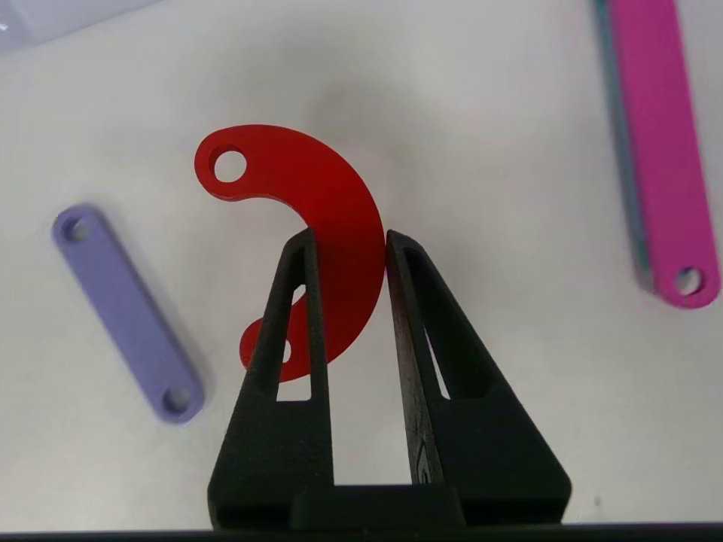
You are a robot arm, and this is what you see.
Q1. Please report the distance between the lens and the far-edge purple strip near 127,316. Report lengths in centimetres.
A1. 17.7 centimetres

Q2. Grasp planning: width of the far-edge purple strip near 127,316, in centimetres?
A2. 2.1 centimetres

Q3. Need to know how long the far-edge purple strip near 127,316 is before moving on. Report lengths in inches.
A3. 3.5 inches

